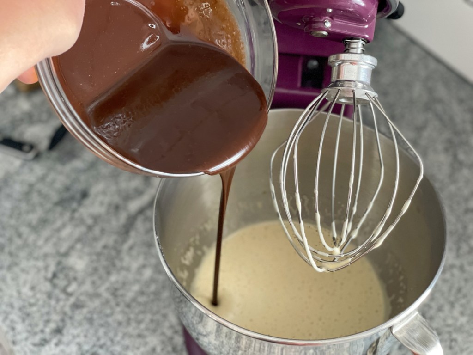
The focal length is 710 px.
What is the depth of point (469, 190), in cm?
74.1
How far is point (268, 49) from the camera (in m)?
0.581
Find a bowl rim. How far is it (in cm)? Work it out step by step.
Pixel: (304, 342)
Edge pixels: (164, 269), (429, 293)
Size in the image = √((429 − 164)² + (293 − 269)²) = 266 px
True size ≈ 19.0 cm
Depth = focal length × true size ÷ size in the image = 710 × 19.0 ÷ 266 = 50.7 cm
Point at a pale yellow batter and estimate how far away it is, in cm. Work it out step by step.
Pixel: (288, 289)
Edge pixels: (199, 267), (388, 313)
Size in the image = √((388 − 199)² + (313 − 267)²) = 195 px
True size ≈ 18.7 cm
Depth = focal length × true size ÷ size in the image = 710 × 18.7 ÷ 195 = 68.1 cm
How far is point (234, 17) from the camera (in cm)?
57.9
